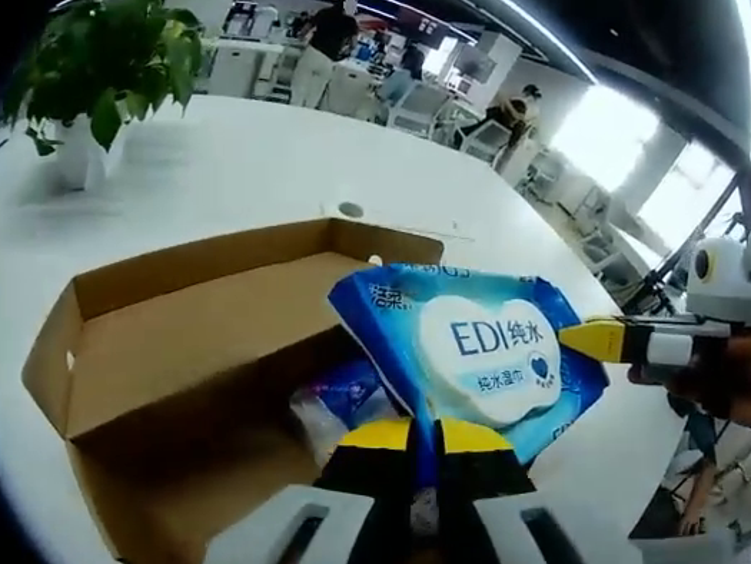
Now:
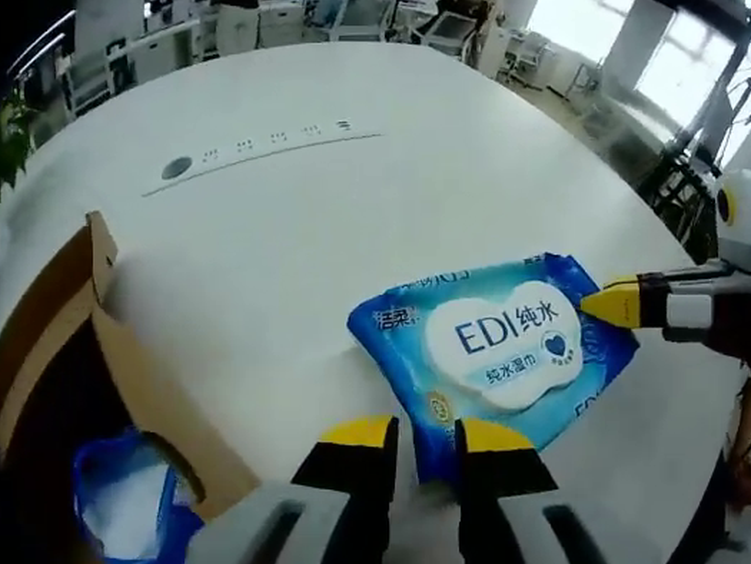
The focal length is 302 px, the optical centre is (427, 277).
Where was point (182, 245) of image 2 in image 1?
hidden
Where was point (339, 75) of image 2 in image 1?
[437, 178]
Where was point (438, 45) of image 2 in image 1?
[476, 149]
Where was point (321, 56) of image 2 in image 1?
[416, 152]
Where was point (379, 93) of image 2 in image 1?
[467, 206]
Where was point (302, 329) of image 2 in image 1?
hidden
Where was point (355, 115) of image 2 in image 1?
[458, 220]
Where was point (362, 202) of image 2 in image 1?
hidden
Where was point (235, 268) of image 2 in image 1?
hidden
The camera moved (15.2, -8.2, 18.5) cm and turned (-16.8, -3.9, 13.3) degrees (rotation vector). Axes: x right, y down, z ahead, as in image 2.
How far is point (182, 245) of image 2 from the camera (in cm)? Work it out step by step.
In image 1: hidden, so can't triangulate
Depth ≈ 18.7 cm
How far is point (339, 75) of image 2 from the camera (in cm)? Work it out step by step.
In image 1: (437, 178)
Lens distortion: too large to triangulate
Depth ≈ 45.2 cm
